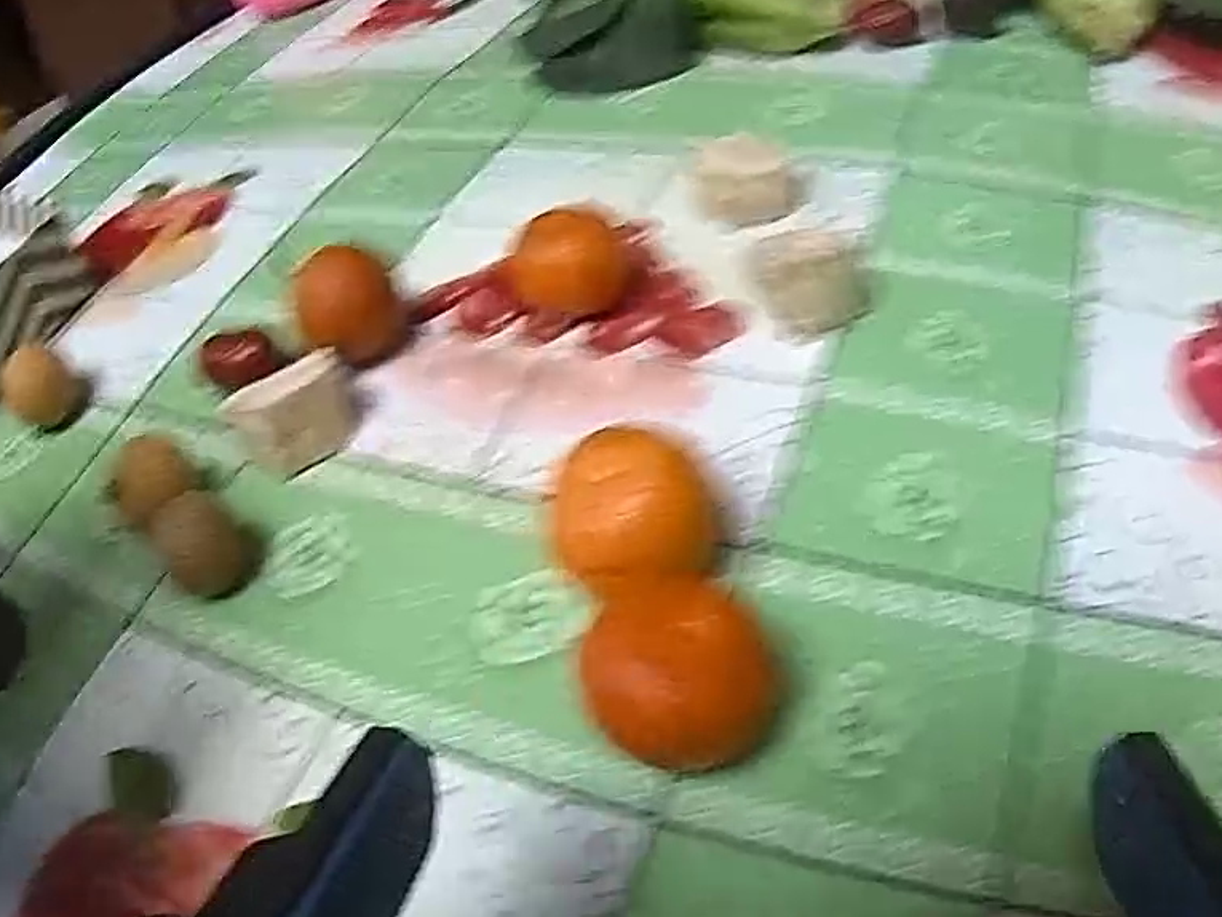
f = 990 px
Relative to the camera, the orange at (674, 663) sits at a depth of 15.2 centimeters.
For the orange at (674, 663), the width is 3.1 centimeters.
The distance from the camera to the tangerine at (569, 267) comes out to 23.5 centimeters.
